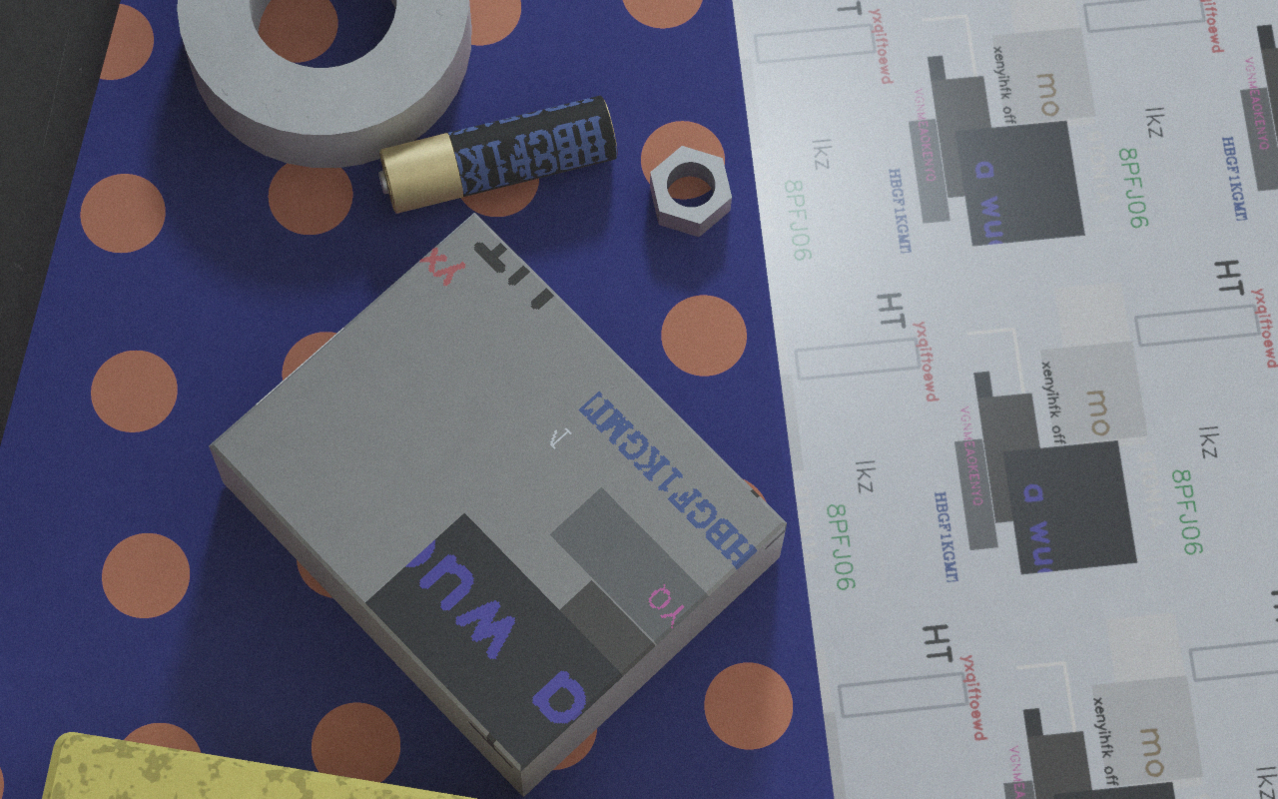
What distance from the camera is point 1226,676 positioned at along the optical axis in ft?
4.736

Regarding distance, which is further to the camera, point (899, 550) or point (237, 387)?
point (899, 550)

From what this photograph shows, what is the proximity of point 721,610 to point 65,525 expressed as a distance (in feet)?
0.458

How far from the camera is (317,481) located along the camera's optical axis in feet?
2.146

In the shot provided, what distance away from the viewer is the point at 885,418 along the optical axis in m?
1.478

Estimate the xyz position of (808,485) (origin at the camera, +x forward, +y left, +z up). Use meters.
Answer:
(1.468, -0.077, -0.039)

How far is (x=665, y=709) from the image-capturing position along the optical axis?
0.670 metres

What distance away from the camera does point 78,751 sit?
64.0 cm

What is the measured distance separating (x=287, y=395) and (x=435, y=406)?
31 mm

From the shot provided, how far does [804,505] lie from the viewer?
1465mm

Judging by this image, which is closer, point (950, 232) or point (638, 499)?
point (638, 499)

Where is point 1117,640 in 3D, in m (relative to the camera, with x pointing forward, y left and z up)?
(1.448, -0.215, -0.108)

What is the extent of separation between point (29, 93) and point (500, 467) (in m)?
0.122

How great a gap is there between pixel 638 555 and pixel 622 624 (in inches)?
0.58

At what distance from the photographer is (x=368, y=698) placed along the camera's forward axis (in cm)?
67.0

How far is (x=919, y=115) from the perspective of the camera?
1524 millimetres
